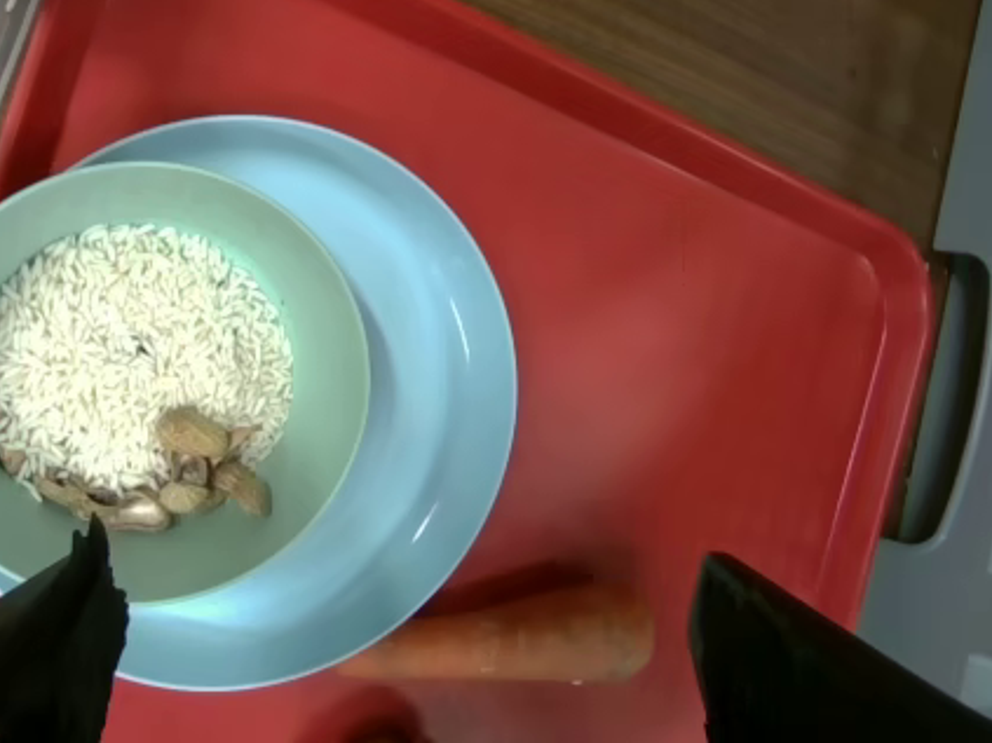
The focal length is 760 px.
To tow the plate at <242, 638> toward the nearer side edge of the picture, do you pull it right?
Answer:
no
If you covered the right half of this photo with your hand, would most of the bowl at <188, 559> still be visible?
Answer:
yes
If the left half of the photo were blacked out, could you still see the part of the red tray at <716, 294>?
Answer:
yes
Hooking the bowl at <188, 559> and towing it rightward across the picture would take it which way, away from the centre or toward the centre?
Answer:
toward the centre
